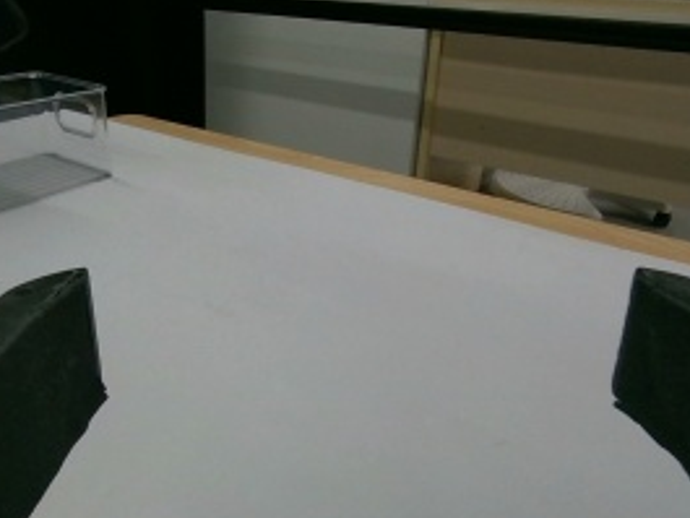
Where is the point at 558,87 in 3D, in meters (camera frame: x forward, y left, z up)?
(1.343, -0.492, 0.399)

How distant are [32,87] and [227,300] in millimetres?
299

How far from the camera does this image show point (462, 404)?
24.3cm

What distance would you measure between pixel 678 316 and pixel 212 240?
310mm

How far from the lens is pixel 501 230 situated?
15.96 inches

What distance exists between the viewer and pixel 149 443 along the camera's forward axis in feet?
0.694

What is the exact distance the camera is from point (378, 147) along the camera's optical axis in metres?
1.604

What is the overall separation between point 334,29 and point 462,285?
1.367 meters

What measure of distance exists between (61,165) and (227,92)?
148.0 centimetres

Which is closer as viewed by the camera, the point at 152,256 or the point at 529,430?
the point at 529,430

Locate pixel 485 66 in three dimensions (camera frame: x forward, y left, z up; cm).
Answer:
(140.6, -34.1, 47.2)

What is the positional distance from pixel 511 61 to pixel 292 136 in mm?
676

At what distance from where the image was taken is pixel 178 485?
0.196 m

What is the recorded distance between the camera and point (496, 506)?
198 millimetres

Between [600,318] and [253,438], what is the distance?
0.197 meters

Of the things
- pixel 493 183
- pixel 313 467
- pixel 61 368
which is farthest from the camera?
pixel 493 183

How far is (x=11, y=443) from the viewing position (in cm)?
6.6

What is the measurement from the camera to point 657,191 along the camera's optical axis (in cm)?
132.4

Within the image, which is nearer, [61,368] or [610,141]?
[61,368]

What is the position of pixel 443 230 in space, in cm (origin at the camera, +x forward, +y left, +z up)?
(40.1, -6.8, 2.0)

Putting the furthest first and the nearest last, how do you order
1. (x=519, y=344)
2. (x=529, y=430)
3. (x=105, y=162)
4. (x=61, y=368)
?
(x=105, y=162)
(x=519, y=344)
(x=529, y=430)
(x=61, y=368)

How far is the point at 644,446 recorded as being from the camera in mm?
228

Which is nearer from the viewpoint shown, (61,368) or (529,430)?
(61,368)
